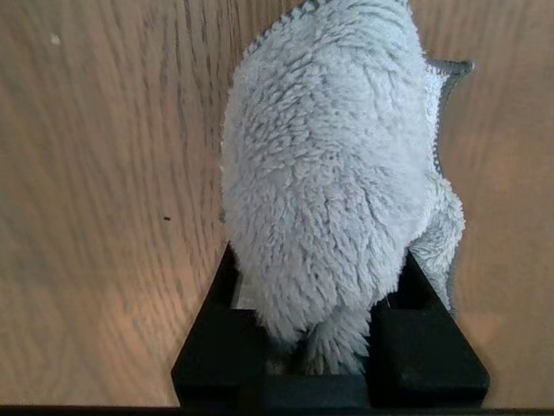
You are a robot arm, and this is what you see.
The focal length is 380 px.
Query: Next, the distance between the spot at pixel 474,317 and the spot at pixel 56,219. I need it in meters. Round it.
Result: Around 0.28 meters.
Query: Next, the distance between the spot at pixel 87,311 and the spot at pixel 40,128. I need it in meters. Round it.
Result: Around 0.12 meters.
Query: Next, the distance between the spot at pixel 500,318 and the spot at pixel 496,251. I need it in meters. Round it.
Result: Around 0.07 meters.
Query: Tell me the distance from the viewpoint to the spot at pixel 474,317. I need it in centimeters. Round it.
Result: Around 27 centimeters.
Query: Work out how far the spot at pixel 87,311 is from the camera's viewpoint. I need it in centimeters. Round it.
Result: Around 24 centimeters.
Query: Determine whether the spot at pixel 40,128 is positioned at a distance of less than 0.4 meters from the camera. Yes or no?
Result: Yes.
